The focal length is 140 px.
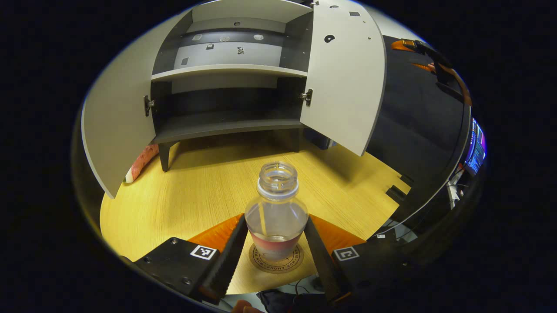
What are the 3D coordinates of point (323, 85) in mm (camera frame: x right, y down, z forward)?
(120, -220, 311)

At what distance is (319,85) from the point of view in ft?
1.052

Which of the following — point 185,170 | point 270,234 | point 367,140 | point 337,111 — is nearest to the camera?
point 270,234

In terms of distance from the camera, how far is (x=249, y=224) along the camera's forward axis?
113mm

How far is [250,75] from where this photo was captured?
475 millimetres

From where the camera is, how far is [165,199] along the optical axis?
238mm

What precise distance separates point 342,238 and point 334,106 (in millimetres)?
314

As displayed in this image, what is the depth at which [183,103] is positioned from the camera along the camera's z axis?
0.434 meters

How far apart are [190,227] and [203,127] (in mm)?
286

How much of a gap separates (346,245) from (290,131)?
0.436m

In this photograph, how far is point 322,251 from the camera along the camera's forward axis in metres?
0.074

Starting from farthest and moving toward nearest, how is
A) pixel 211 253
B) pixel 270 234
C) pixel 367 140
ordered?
pixel 367 140
pixel 270 234
pixel 211 253

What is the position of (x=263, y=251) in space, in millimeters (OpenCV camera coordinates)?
(-18, 131, 134)

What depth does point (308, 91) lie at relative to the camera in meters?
0.357

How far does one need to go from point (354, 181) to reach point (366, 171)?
4.11 inches

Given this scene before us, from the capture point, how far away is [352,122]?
0.261m

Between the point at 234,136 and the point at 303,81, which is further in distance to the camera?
the point at 234,136

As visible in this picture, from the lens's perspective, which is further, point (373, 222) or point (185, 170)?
point (185, 170)

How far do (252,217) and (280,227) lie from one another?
0.090ft

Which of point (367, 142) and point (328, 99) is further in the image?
point (328, 99)

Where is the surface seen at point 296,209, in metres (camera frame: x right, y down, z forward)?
(0.017, 0.052, 0.115)

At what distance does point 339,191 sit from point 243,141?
0.396 metres

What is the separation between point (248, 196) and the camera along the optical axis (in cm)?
29.5
